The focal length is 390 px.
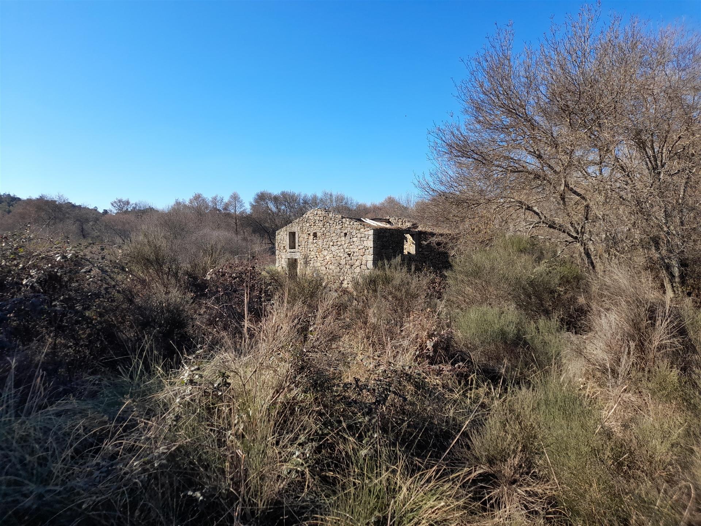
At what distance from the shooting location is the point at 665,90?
744 centimetres

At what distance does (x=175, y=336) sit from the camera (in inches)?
194

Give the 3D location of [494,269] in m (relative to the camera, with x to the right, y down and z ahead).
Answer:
(3.21, 0.13, 8.66)

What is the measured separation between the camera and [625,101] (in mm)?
7773

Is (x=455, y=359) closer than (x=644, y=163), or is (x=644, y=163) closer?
(x=455, y=359)

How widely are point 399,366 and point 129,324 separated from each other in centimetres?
325

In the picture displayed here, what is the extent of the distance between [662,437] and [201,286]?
7.55m

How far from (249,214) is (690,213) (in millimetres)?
38515

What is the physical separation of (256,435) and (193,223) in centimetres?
3086

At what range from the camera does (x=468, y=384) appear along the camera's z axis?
4.36m

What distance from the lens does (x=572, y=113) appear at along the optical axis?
27.5 ft

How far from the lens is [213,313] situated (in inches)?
227

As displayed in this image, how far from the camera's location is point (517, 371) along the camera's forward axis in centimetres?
472

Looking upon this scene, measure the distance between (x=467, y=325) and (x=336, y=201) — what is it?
143 feet

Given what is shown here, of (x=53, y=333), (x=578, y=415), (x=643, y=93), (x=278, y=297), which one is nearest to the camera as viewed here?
(x=578, y=415)

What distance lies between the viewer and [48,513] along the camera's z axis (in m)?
1.98

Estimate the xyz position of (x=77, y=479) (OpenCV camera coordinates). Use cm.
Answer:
(-146, 115, 207)

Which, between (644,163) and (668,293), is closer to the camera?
(668,293)

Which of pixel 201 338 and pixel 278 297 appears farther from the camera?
pixel 278 297

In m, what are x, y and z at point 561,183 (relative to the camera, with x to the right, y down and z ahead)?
(4.54, -1.71, 8.34)

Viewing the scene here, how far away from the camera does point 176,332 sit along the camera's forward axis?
5062 mm

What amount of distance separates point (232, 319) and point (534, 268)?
6719 mm

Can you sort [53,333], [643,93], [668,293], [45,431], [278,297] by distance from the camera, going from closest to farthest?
[45,431]
[53,333]
[668,293]
[278,297]
[643,93]
